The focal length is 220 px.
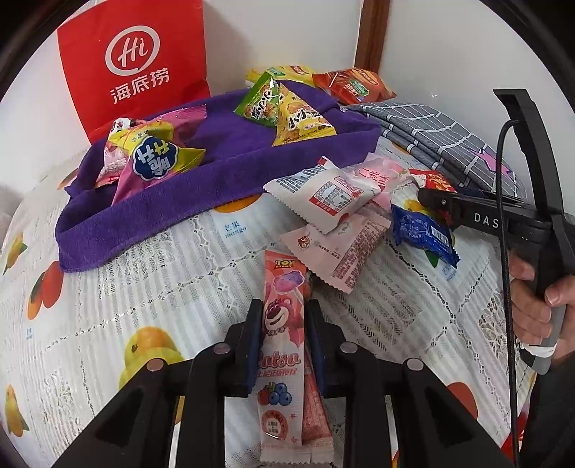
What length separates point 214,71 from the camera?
13.29 inches

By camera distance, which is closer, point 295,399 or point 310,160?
point 295,399

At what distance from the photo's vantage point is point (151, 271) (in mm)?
145

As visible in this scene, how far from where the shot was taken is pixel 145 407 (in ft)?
0.137

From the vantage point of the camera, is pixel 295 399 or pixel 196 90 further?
pixel 196 90

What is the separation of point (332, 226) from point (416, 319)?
0.090 metres

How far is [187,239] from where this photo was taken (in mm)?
162

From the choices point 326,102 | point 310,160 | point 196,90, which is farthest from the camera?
point 196,90

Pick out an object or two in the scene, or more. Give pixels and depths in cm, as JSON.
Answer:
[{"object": "purple towel", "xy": [173, 205], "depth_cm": 15.1}, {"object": "long pink Lotso stick packet", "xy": [285, 274], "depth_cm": 12.3}, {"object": "fruit-print tablecloth", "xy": [144, 288], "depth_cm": 13.7}]

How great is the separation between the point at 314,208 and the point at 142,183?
13.9 cm

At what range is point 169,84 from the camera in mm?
236

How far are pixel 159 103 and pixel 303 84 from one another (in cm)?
23.2

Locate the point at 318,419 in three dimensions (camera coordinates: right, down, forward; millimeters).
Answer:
(13, 66, 68)

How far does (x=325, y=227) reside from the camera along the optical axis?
0.143 meters

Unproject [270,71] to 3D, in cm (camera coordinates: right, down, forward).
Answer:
(-2.8, -33.4, 31.6)

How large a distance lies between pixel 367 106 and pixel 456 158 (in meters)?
0.163

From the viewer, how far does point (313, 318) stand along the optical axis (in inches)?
3.79

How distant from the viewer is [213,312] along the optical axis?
0.433ft
